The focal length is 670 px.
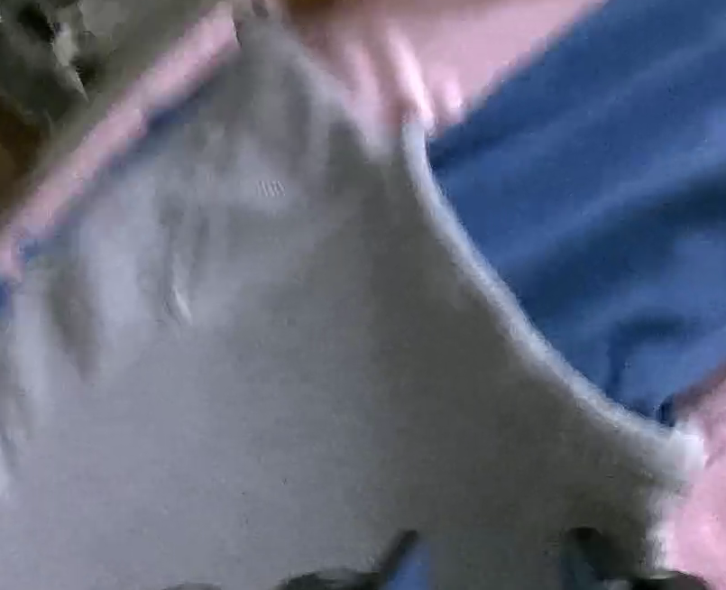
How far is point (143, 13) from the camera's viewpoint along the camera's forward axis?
83.66 inches

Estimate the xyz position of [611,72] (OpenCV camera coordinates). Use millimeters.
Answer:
(78, -76, 203)

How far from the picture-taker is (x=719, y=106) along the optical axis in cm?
17.2

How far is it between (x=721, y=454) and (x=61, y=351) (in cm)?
31.9

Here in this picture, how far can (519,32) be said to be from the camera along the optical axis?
0.279 meters

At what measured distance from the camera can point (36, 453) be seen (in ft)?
1.042

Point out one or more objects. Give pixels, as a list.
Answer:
- blue sleeve (703, 123)

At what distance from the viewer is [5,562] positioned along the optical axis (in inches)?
11.56

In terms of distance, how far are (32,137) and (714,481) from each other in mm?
2499

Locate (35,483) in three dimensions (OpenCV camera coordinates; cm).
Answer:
(-17.3, 8.8, 30.8)

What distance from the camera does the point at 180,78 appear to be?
1.596 feet

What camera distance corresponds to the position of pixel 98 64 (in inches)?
86.69

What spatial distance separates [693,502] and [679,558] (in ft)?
0.050

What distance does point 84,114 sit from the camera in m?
2.087
